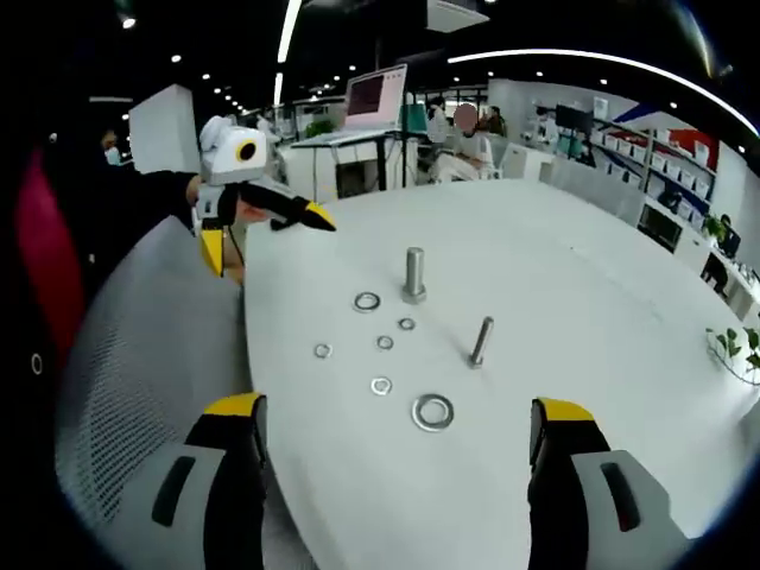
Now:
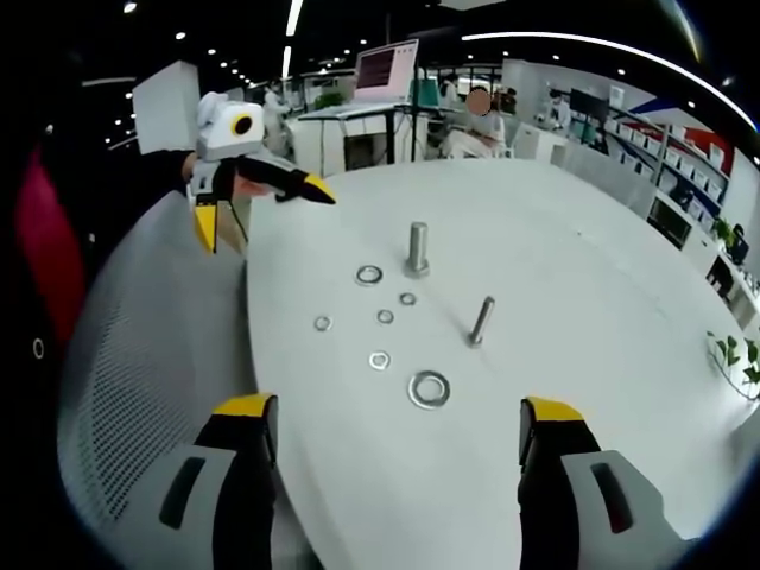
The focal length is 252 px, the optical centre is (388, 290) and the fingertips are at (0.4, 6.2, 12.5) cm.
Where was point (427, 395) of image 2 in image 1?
[430, 417]
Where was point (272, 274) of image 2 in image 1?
[270, 302]
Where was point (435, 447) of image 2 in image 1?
[440, 467]
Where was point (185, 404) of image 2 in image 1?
[183, 422]
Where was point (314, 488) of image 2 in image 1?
[316, 509]
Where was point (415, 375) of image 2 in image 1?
[418, 399]
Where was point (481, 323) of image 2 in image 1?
[481, 344]
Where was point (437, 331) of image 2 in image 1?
[437, 355]
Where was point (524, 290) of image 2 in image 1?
[521, 309]
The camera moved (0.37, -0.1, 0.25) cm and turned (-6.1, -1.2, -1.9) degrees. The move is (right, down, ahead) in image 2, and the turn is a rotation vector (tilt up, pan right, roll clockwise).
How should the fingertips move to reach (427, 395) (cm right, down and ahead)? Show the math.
Match in image 1: (430, 417)
Lens distortion: small
With the camera's turn undone = (430, 417) rotated by (6.1, 1.2, 1.9) degrees = (430, 387)
Disparity in y = 387 - 395 = -8 px, too small to triangulate
Depth by eye: about 20.1 cm
Right of the camera: about 3.3 cm
Down from the camera: about 8.9 cm
From the fingertips = (right, down, depth) - fingertips = (3.3, 8.9, 20.1) - (0.4, 6.2, 12.5) = (2.9, 2.7, 7.6) cm
Between the fingers? no
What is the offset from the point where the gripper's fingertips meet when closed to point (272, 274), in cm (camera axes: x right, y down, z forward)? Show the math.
Match in image 1: (270, 302)
Lens distortion: small
With the camera's turn undone = (270, 302) rotated by (6.1, 1.2, 1.9) degrees = (276, 271)
Disparity in x = 276 - 272 = 4 px, too small to triangulate
Depth by eye: about 32.0 cm
Right of the camera: about -16.0 cm
Down from the camera: about -2.2 cm
From the fingertips = (right, down, depth) - fingertips = (-16.0, -2.2, 32.0) - (0.4, 6.2, 12.5) = (-16.4, -8.4, 19.5) cm
Between the fingers? no
